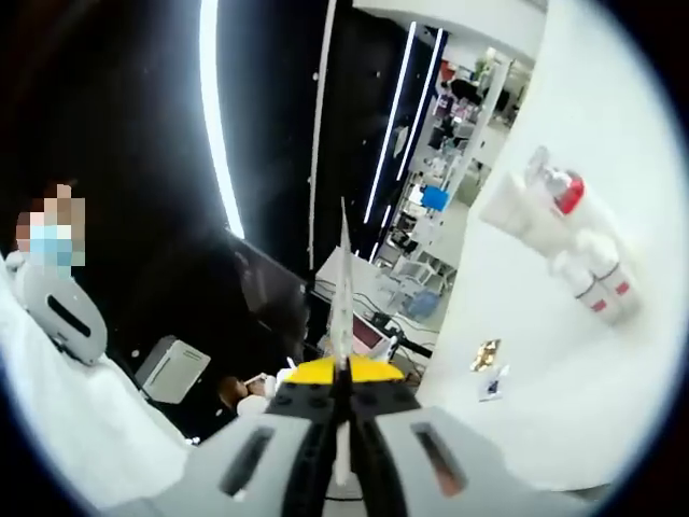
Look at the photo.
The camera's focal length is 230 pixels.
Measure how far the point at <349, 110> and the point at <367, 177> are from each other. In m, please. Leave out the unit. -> 1.91
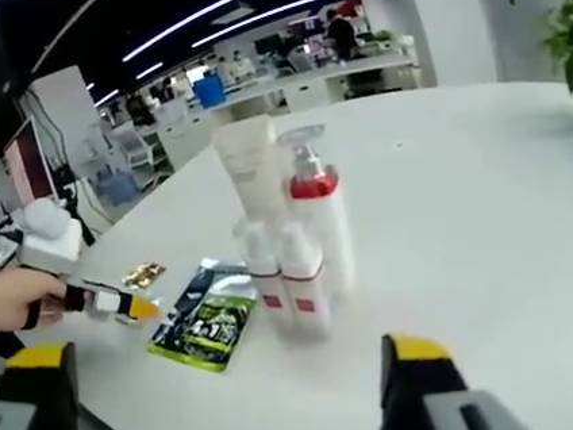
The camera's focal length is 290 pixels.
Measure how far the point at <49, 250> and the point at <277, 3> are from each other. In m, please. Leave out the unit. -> 5.72
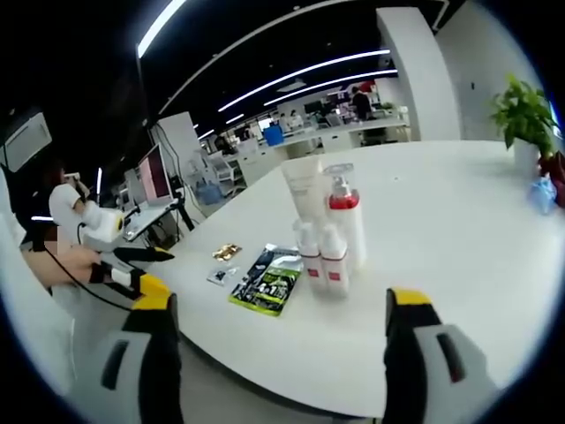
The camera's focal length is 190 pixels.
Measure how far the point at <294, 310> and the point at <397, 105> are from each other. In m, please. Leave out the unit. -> 5.42
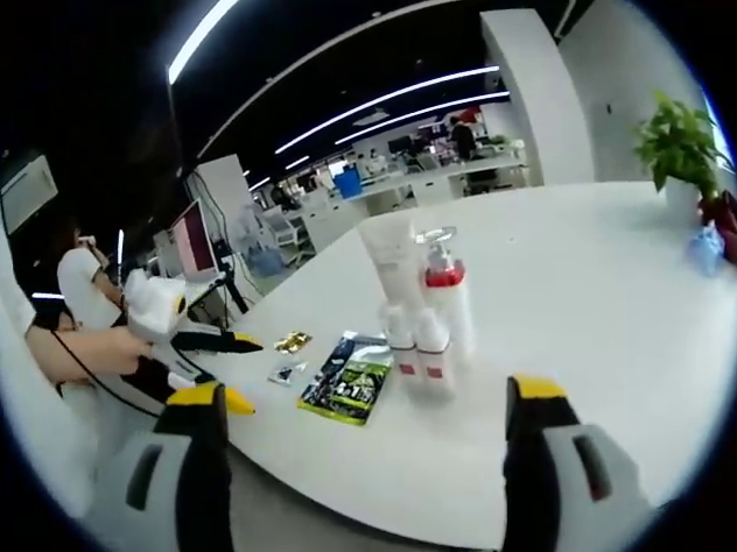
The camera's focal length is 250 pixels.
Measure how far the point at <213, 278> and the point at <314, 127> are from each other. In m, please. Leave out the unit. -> 4.68
